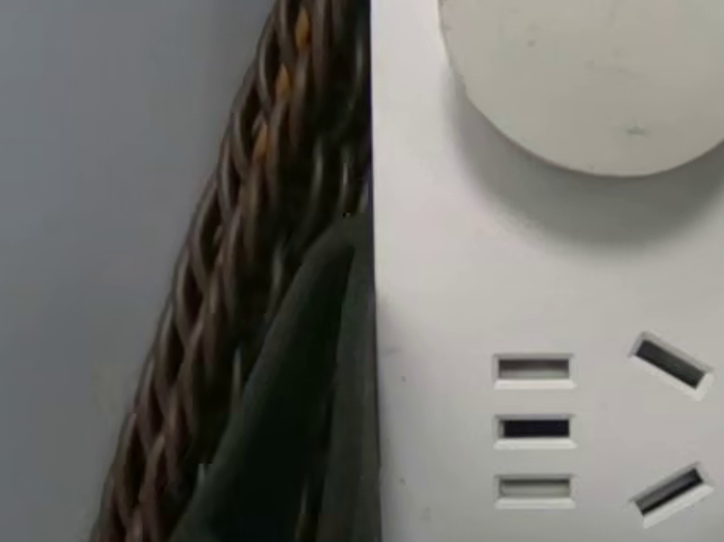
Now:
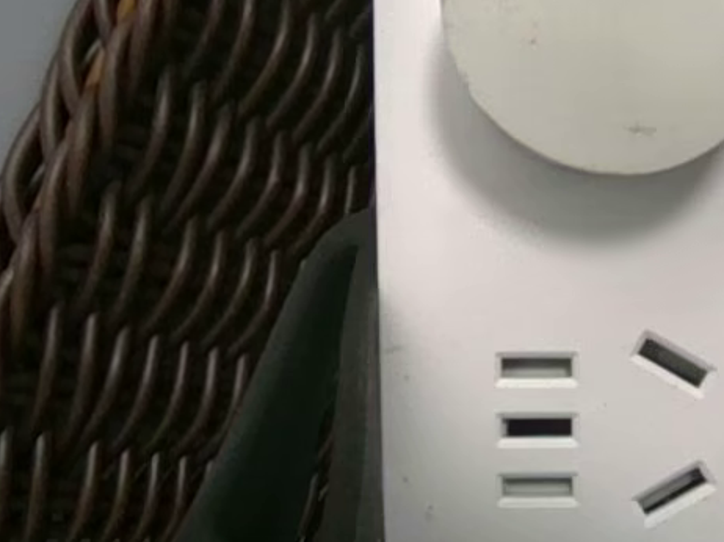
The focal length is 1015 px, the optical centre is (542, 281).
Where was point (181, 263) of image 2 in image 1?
hidden
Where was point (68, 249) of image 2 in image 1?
[248, 299]
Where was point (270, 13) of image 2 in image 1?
hidden
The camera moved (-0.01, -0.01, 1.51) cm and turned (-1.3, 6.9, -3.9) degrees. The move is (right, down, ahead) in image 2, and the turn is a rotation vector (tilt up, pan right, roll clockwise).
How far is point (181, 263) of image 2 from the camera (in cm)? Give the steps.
Match in image 1: hidden, so can't triangulate
Estimated depth ≈ 16.1 cm
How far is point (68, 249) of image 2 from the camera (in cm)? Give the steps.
Match in image 1: (248, 299)
Lens distortion: small
Without the rotation = (248, 299) rotated by (1.3, -6.9, 3.9) degrees = (110, 251)
Disparity in x = 110 - 68 = 42 px
Pixels from centre = 110 - 542 = -432 px
Depth = (focal length · move right - pixels from centre · move ahead) / disparity = (1015 · (-0.01) - (-432) · 1.51) / 42 = (-10.15 - (-652.32)) / 42 = 642.17 / 42 = 15.3 cm
